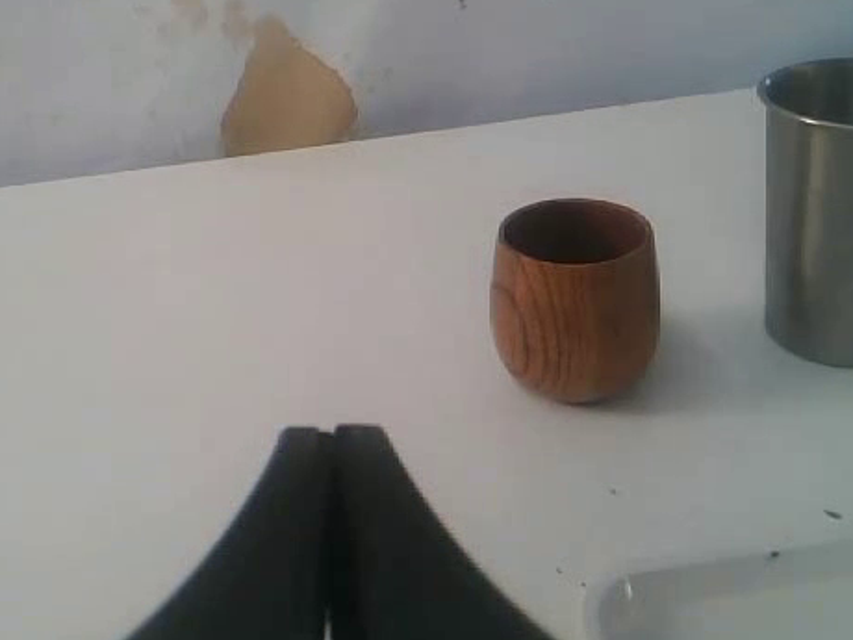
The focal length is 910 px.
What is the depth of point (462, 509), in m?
0.369
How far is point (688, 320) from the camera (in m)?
0.468
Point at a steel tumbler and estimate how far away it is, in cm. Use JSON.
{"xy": [842, 210], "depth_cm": 37.5}
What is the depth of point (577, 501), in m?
0.366
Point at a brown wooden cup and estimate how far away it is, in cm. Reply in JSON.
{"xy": [577, 299], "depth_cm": 37.9}
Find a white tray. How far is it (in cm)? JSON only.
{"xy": [764, 637], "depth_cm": 30.0}
